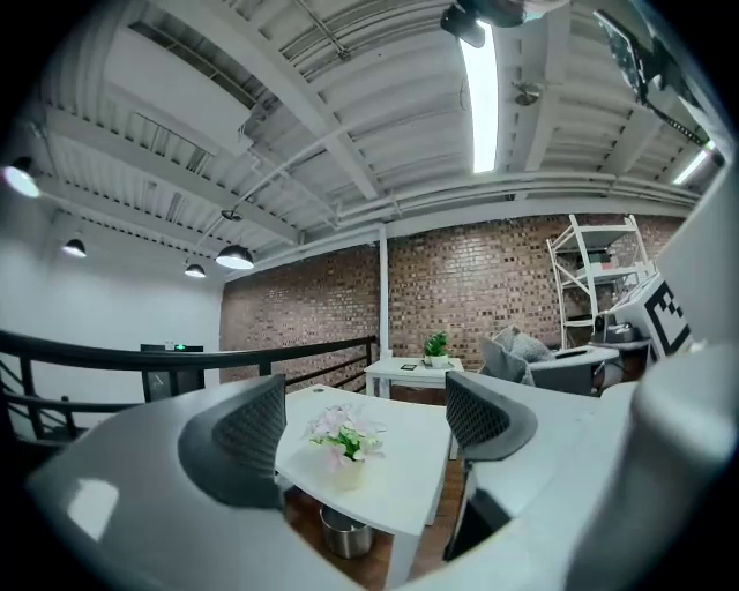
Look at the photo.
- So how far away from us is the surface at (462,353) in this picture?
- About 1.80 metres
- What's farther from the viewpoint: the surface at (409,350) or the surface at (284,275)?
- The surface at (284,275)
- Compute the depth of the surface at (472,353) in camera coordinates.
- About 1.75 metres
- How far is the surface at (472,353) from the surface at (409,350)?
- About 0.75 metres
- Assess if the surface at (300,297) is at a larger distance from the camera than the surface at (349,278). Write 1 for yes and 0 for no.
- 1
